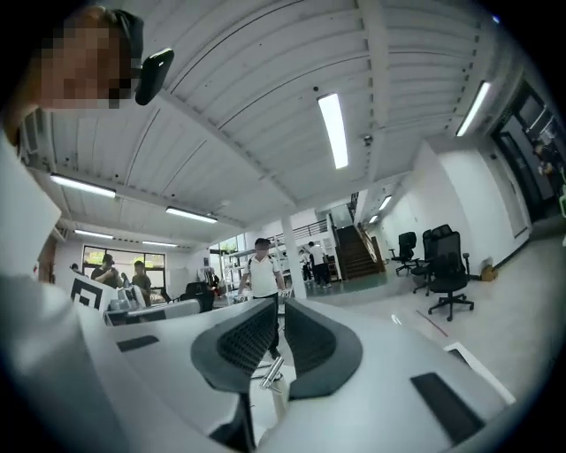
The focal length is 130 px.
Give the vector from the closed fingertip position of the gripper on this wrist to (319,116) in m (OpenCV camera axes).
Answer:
(0.546, -1.619, 1.324)

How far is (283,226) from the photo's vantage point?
3.690 m

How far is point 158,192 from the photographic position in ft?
6.811

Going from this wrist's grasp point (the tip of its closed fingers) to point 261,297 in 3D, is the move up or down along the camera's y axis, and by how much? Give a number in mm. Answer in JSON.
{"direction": "down", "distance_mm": 889}

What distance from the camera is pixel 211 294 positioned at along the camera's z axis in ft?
5.968

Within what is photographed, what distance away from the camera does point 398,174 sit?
257.6cm

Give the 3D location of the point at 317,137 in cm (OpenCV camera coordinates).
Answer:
(57.8, -147.1, 177.8)

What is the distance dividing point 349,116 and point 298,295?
3679 millimetres

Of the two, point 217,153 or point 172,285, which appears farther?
point 172,285

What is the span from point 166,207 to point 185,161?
1235 mm

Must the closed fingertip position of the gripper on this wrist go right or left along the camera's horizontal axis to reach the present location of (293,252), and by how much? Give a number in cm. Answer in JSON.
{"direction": "right", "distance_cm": 35.6}

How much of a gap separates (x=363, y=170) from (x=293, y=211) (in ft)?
6.741

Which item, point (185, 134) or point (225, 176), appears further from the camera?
point (225, 176)

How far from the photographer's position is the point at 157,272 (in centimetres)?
414.2

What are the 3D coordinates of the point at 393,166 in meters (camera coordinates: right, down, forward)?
(2.742, -1.592, 2.471)

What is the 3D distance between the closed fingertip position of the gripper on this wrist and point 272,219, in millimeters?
3814

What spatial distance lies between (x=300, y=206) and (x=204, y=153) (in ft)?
8.502

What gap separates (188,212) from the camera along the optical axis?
7.953 ft

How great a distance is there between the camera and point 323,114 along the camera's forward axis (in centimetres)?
106.9

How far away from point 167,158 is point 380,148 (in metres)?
3.451

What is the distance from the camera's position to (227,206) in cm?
323.5

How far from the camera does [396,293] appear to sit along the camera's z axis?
2232 millimetres

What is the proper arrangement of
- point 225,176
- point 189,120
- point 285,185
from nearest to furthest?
1. point 189,120
2. point 225,176
3. point 285,185

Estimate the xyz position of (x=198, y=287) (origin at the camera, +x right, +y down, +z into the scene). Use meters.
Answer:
(-1.176, 0.791, 1.696)

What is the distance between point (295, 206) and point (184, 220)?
3136 mm

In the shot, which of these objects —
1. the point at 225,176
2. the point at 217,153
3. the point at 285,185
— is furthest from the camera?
the point at 285,185

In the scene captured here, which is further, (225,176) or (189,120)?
(225,176)
